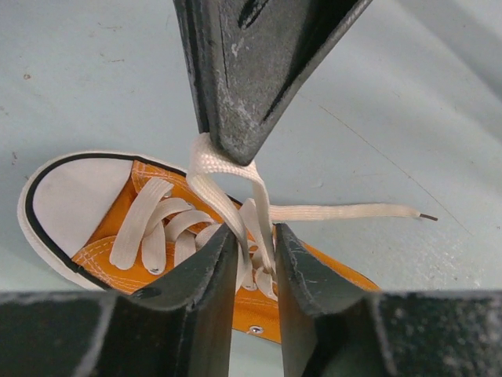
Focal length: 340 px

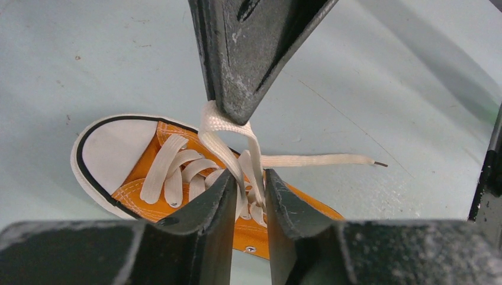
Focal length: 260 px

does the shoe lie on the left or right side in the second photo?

left

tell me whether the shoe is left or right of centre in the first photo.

left

